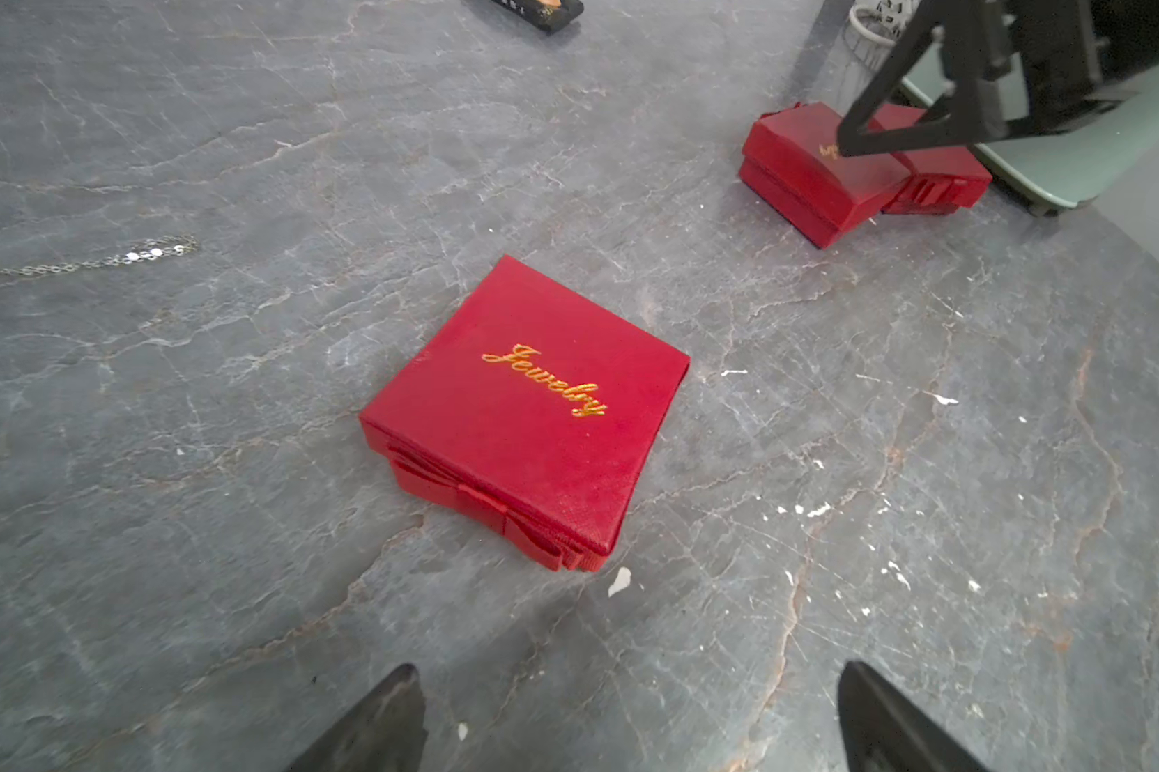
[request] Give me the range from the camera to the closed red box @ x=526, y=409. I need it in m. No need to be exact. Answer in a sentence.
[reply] From the lens, the closed red box @ x=526, y=409 is about 0.16 m away.
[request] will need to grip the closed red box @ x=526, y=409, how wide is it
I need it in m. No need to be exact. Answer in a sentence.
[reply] The true width of the closed red box @ x=526, y=409 is 0.08 m.
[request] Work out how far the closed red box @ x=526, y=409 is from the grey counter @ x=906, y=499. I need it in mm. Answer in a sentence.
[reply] The distance of the closed red box @ x=526, y=409 from the grey counter @ x=906, y=499 is about 187 mm.
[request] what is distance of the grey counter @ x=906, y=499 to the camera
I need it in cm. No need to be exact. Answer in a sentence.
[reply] The estimated depth of the grey counter @ x=906, y=499 from the camera is 23 cm.
